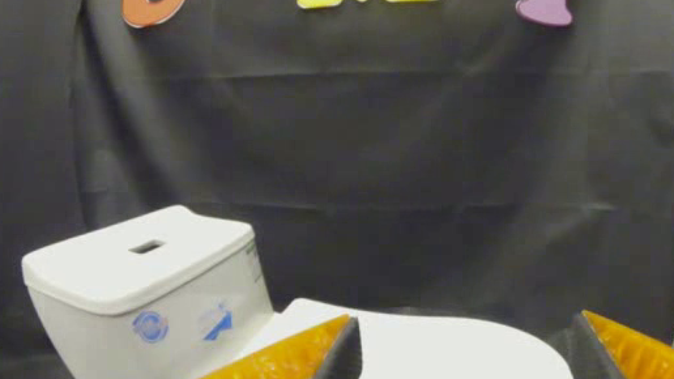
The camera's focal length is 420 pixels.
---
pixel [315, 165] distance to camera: 113.5 centimetres
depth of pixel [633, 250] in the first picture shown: 85.1 centimetres
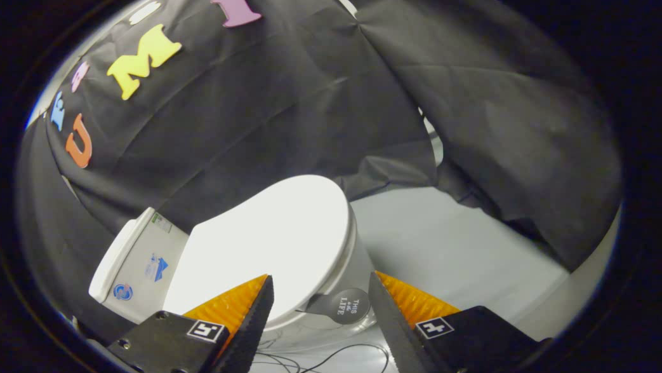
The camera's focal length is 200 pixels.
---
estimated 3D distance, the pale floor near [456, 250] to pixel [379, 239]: 31.9 centimetres
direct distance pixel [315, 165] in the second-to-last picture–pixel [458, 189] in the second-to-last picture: 38.8 centimetres
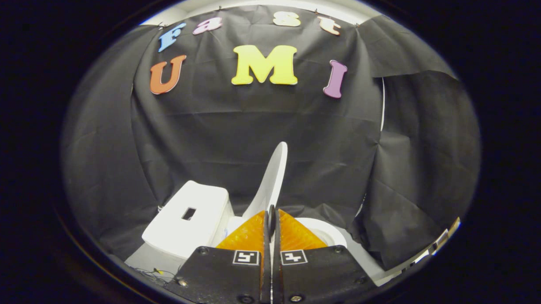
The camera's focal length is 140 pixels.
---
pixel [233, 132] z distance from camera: 89.1 centimetres
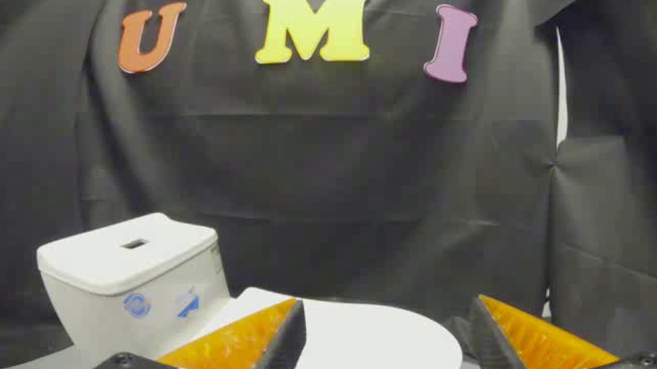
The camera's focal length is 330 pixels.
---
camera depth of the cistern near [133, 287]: 40.3 centimetres
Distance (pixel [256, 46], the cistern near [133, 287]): 95.0 centimetres
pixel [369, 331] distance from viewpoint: 55.6 centimetres
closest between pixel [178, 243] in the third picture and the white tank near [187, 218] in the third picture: Pixel [178, 243] in the third picture
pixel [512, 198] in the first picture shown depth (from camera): 100.3 centimetres
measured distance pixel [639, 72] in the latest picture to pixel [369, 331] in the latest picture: 85.6 centimetres
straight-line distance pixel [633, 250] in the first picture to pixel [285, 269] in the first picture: 97.5 centimetres
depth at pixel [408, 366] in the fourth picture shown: 44.4 centimetres
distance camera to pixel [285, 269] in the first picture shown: 125.5 centimetres
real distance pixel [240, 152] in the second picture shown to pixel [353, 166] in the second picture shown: 53.2 centimetres
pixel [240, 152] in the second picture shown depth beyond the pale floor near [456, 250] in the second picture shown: 28.7 centimetres
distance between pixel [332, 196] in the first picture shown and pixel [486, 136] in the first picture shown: 44.7 centimetres
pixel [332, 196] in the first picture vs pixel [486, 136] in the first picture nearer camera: Pixel [486, 136] in the first picture
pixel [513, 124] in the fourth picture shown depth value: 90.5 centimetres
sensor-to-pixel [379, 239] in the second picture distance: 77.9 centimetres
